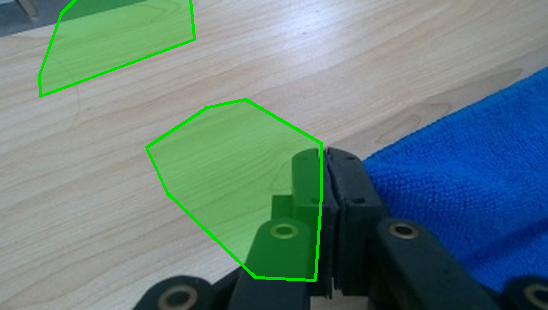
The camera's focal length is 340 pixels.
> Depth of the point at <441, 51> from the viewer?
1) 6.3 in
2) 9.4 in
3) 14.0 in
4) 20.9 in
2
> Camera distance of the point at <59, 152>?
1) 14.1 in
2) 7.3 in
2
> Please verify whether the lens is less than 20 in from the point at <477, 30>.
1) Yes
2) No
1
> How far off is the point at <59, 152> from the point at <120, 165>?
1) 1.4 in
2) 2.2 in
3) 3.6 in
1
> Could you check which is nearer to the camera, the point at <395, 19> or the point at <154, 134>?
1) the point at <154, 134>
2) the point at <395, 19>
1
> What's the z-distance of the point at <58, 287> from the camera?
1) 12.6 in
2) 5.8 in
2
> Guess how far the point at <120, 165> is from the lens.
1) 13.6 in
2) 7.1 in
2
